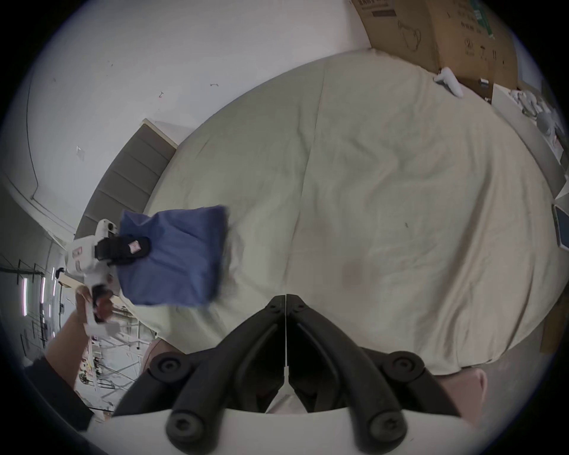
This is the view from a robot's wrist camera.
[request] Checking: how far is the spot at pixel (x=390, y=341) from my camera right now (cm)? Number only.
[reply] 11.5
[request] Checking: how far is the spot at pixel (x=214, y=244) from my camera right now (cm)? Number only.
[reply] 25.6
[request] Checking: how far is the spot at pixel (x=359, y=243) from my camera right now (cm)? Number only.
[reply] 17.1
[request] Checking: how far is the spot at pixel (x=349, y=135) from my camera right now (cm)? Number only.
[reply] 23.9
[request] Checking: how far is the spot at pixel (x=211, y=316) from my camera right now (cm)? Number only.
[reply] 22.1
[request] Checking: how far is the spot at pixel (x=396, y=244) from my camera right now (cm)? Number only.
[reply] 15.1
